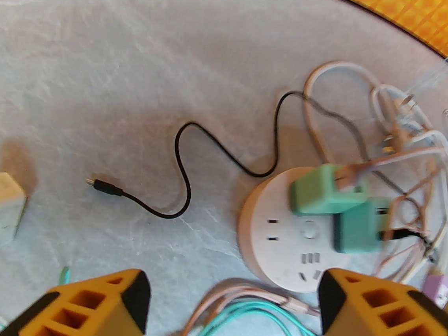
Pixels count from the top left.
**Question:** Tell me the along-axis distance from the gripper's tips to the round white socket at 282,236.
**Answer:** Around 70 millimeters.

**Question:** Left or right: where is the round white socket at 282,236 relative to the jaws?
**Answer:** Right.

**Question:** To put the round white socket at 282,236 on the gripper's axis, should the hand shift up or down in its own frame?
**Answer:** Down.

